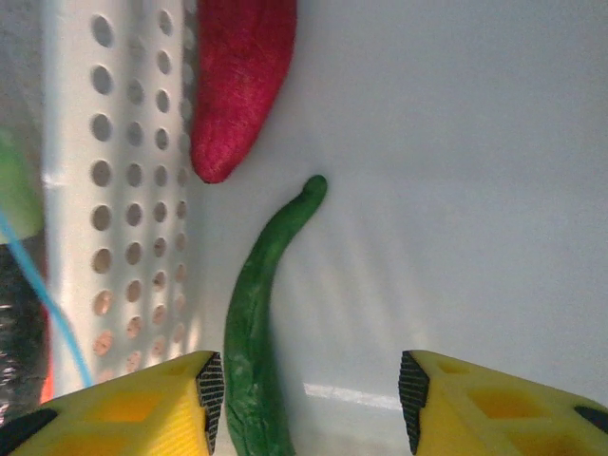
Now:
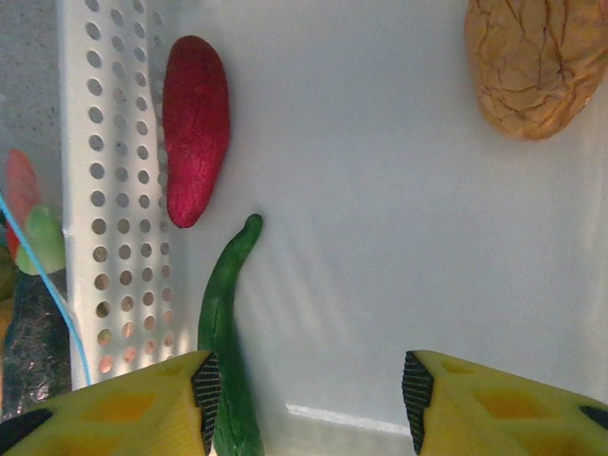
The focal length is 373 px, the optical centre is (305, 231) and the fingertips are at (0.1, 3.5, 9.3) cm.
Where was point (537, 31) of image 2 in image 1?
out of view
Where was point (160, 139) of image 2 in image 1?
[187, 47]
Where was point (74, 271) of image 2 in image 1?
[62, 242]
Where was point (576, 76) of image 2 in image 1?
out of view
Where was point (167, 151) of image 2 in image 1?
[202, 67]
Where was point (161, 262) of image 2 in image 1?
[176, 230]
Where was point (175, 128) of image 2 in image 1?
[224, 32]
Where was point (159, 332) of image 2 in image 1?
[168, 325]
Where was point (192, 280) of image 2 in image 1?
[215, 255]
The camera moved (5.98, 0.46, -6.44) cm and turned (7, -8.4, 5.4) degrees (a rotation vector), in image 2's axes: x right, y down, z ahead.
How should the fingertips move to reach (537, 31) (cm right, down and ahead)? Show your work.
Match in image 1: out of view, so can't triangulate
Depth ≈ 14.1 cm
Right of the camera ≈ 8.9 cm
Down from the camera ≈ -7.7 cm
Offset = (right, down, depth) - fingertips = (8.9, -7.7, 14.1) - (0.1, 3.5, 9.3) = (8.8, -11.2, 4.8) cm
Would the fingertips close on that exact spot? no
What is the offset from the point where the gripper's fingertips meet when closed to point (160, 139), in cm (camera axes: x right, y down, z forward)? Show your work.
Match in image 1: (187, 47)
Lens distortion: small
Without the rotation = (187, 47) rotated by (-7, 8.4, -5.4) degrees = (236, 114)
Shift in x = 236 - 160 = 76 px
Pixels from centre = 236 - 305 = -69 px
Depth = (focal length · move right - pixels from centre · move ahead) / shift = (373 · 5.98 - (-69) · (-6.44)) / 76 = (2230.54 - 444.36) / 76 = 1786.18 / 76 = 23.5 cm
Right of the camera = (x - centre x) · depth / focal length = (160 - 305) · 23.5 / 373 = -9.1 cm
Down from the camera = (y - centre y) · depth / focal length = (139 - 231) · 23.5 / 373 = -5.8 cm
Offset = (right, down, depth) - fingertips = (-9.1, -5.8, 23.5) - (0.1, 3.5, 9.3) = (-9.2, -9.3, 14.2) cm
Would the fingertips close on that exact spot? no
